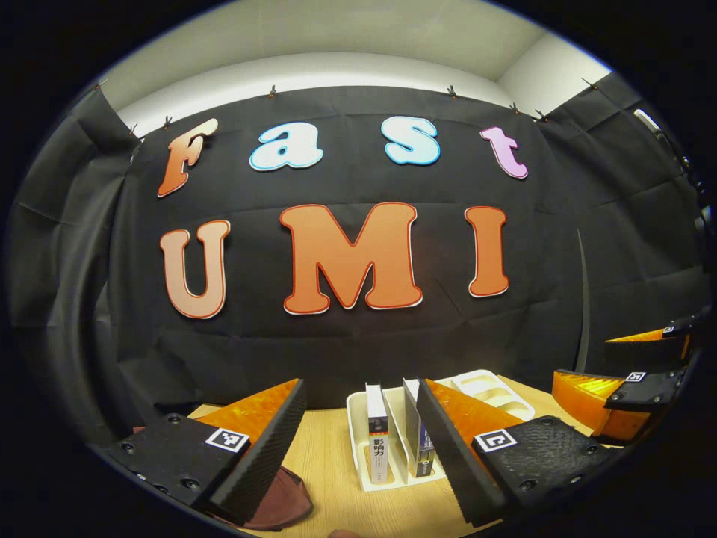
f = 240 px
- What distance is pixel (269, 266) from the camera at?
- approximately 62.2 centimeters
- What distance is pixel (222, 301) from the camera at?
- approximately 61.4 centimeters
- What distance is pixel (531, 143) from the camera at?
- approximately 71.8 centimeters
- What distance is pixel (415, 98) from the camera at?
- approximately 66.4 centimeters
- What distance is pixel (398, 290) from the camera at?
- approximately 63.7 centimeters
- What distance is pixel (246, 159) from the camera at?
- approximately 63.0 centimeters
